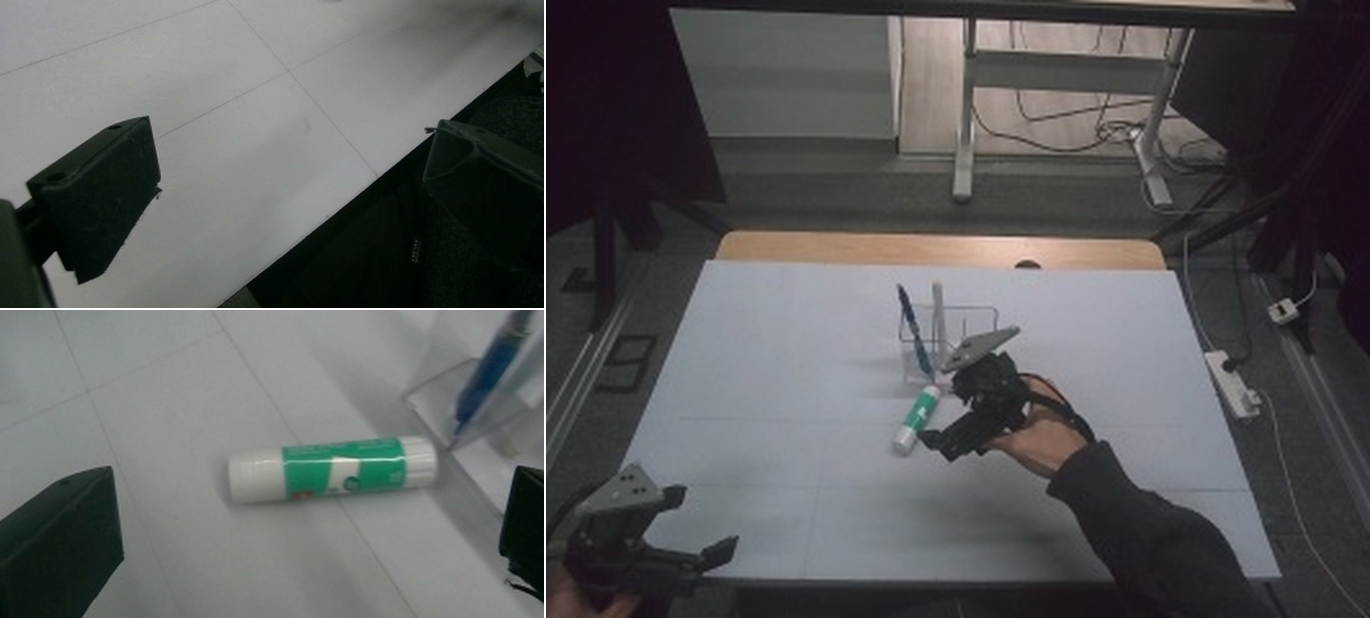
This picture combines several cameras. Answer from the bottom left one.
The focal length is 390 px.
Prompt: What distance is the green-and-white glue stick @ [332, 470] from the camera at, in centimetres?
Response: Estimated at 18 centimetres.

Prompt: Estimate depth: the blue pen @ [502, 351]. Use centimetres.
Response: The depth is 15 centimetres.

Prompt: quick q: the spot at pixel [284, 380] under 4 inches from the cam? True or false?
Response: false

